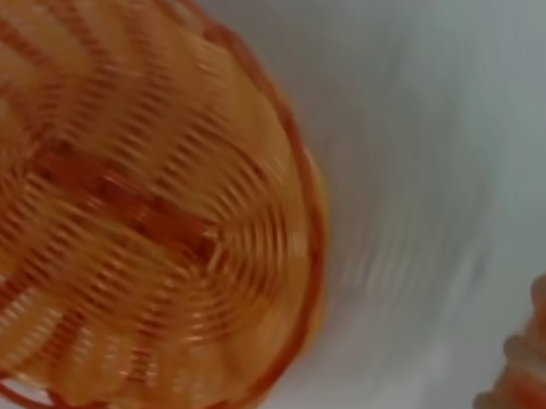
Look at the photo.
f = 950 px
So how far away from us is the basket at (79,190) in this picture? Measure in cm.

33.3 centimeters

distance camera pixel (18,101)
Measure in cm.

34.4 centimeters

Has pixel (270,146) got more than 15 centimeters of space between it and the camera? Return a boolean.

true

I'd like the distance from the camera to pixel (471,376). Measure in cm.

28.2 centimeters

